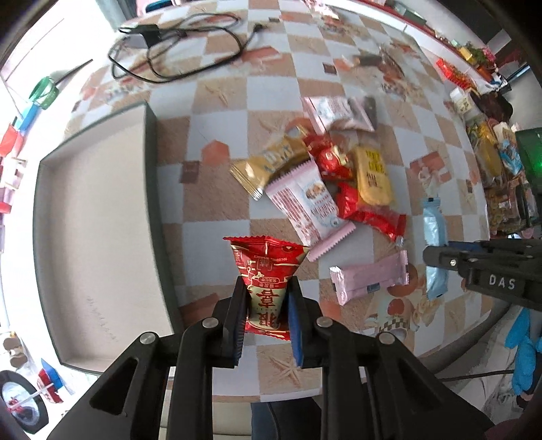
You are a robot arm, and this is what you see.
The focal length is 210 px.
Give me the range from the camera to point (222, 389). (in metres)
0.184
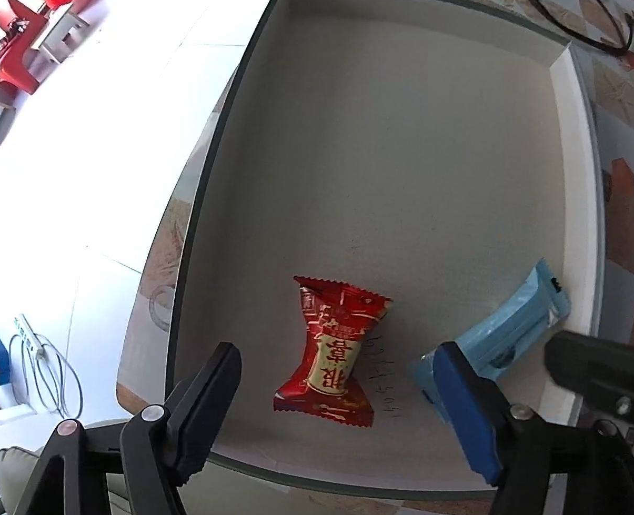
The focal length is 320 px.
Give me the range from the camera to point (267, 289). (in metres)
0.174
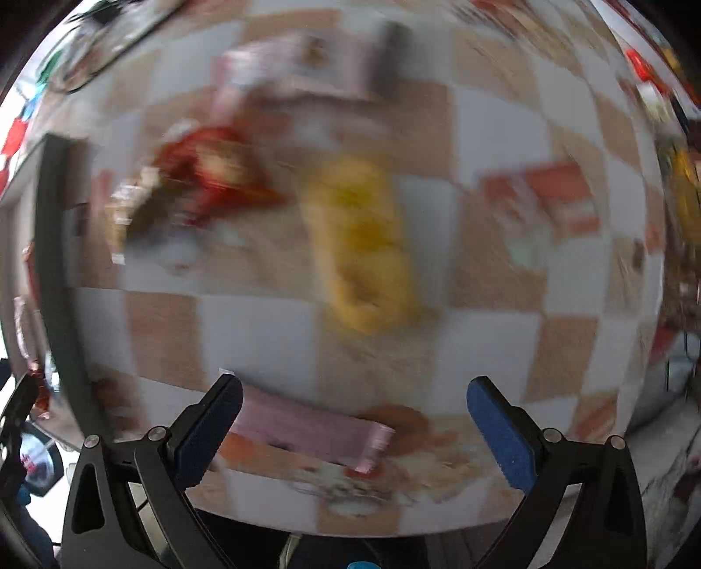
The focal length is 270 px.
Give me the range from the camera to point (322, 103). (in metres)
0.129
